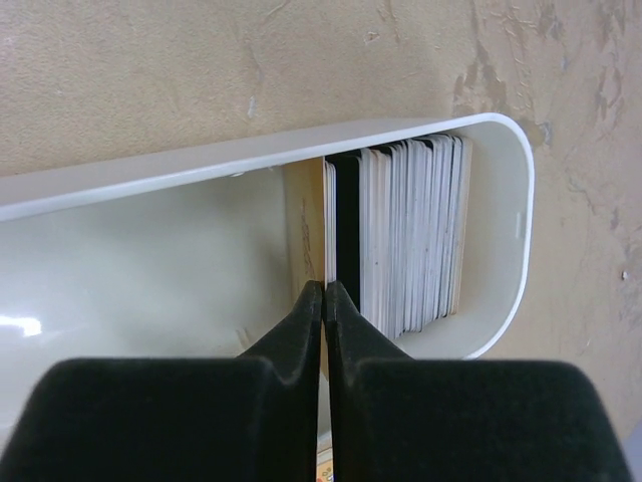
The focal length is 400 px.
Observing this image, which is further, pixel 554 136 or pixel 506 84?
pixel 554 136

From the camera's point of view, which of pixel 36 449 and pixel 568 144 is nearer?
pixel 36 449

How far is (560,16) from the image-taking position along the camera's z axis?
0.263 m

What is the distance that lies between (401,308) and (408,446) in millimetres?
144

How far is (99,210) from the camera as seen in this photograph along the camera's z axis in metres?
0.152

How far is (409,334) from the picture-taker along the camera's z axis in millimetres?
179

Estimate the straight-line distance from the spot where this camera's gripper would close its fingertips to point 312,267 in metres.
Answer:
0.011

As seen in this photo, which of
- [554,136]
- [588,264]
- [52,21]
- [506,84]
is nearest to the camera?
[52,21]

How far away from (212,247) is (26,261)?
0.227 feet

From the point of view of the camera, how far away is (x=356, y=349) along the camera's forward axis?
8.2cm

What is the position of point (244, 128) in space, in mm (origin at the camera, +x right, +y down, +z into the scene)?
(-37, -52, 174)

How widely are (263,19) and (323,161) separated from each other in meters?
0.081

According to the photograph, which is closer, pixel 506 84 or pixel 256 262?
pixel 256 262

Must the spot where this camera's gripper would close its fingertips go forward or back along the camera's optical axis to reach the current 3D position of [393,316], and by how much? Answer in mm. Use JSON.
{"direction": "forward", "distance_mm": 20}

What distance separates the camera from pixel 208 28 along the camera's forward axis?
0.514ft

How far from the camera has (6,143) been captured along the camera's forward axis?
0.134 meters

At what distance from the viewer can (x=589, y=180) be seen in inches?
13.24

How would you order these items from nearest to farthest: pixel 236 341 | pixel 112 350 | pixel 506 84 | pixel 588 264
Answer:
pixel 112 350 < pixel 236 341 < pixel 506 84 < pixel 588 264

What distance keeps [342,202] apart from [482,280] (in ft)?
0.303

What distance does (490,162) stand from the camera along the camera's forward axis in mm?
170

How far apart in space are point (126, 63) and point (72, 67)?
18 mm

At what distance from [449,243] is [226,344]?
11.9cm

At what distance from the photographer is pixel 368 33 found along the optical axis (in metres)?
0.194

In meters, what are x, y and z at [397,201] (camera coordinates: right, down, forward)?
(0.027, -0.017, 0.152)

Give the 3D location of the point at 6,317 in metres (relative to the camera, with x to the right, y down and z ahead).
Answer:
(-0.120, 0.027, 0.145)

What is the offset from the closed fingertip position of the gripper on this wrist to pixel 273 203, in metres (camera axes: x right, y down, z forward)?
(-0.025, -0.037, 0.040)

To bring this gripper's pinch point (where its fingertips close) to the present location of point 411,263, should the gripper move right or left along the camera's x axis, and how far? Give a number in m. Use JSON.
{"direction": "right", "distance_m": 0.037}
